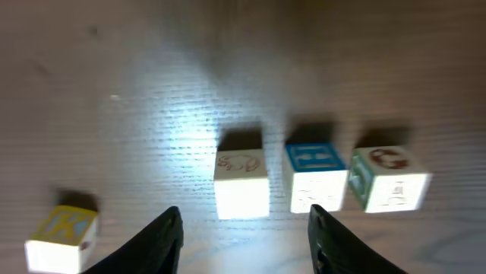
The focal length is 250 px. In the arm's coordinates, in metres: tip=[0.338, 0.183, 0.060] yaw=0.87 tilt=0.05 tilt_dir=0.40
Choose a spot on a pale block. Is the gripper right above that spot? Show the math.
Pale block: pixel (241, 189)
Going straight down, the gripper lands at: (236, 141)
Gap right in the image ≈ 0.002 m
Gap up in the image ≈ -0.015 m
Image right, in the arm's axes = (cos(yaw), sin(yaw)) = (cos(0.87), sin(0.87)) = (0.645, 0.764)
Image up, in the arm's axes = (-sin(yaw), cos(yaw)) = (-0.764, 0.645)
Move = gap right * image right + gap up * image up = 0.002 * (0.645, 0.764) + (-0.015) * (-0.764, 0.645) = (0.013, -0.008) m
New position = tip + move = (0.338, 0.183) + (0.013, -0.008) = (0.351, 0.175) m
Distance to move = sqrt(0.013^2 + (-0.008)^2) = 0.015 m
Lined up (within 0.02 m)? 0.015 < 0.02, so yes
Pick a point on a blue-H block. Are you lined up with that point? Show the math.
Blue-H block: pixel (314, 157)
Going straight down, the gripper lands at: (236, 141)
Gap right in the image ≈ 0.047 m
Gap up in the image ≈ -0.003 m
Image right, in the arm's axes = (cos(yaw), sin(yaw)) = (cos(0.87), sin(0.87)) = (0.645, 0.764)
Image up, in the arm's axes = (-sin(yaw), cos(yaw)) = (-0.764, 0.645)
Move = gap right * image right + gap up * image up = 0.047 * (0.645, 0.764) + (-0.003) * (-0.764, 0.645) = (0.033, 0.034) m
New position = tip + move = (0.338, 0.183) + (0.033, 0.034) = (0.371, 0.217) m
Distance to move = sqrt(0.033^2 + 0.034^2) = 0.047 m
Lined up (within 0.02 m)? 0.047 >= 0.02, so no
